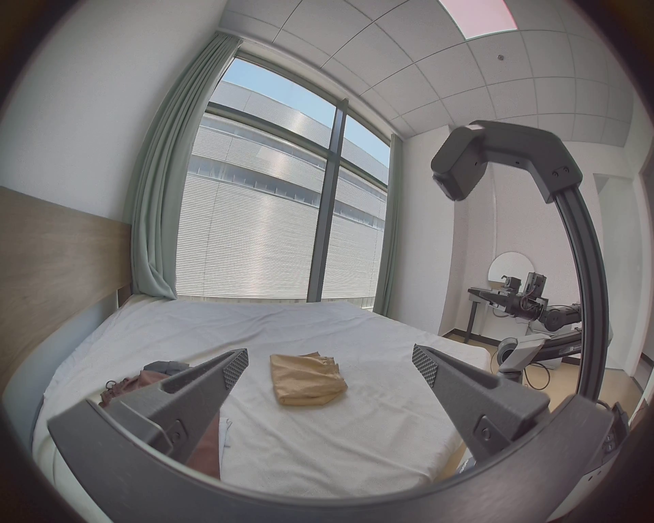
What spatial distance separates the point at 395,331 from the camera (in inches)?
46.39

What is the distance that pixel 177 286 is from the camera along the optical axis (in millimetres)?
1073

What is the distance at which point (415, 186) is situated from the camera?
2.169m

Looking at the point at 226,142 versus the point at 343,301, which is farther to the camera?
the point at 343,301

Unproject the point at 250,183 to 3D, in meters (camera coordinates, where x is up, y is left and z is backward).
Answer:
(0.686, 0.667, -1.395)

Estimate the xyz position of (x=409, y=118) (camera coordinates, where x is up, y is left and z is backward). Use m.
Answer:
(2.011, -1.165, -1.912)

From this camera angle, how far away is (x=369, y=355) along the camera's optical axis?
0.779 m

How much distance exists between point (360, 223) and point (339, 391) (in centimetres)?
194.1

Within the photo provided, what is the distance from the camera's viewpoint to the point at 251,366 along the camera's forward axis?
56.9 cm

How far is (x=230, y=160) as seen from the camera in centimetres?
126.5

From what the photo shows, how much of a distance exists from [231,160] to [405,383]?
74.01 inches

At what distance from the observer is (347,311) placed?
1.571 meters

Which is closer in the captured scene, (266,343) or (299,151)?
(266,343)

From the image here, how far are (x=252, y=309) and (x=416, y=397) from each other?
1.128m

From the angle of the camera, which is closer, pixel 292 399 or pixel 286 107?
pixel 292 399

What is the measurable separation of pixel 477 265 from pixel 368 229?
1.681m

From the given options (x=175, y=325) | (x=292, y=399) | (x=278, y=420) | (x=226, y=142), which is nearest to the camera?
(x=278, y=420)

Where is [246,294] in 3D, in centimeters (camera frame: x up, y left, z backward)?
(-28.1, 70.4, -144.7)

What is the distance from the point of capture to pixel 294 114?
1567mm

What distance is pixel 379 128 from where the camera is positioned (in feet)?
7.450

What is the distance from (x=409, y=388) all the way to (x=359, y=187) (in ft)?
7.155

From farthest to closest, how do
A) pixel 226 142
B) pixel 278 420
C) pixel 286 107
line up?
pixel 286 107, pixel 226 142, pixel 278 420

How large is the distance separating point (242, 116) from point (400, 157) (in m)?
2.220
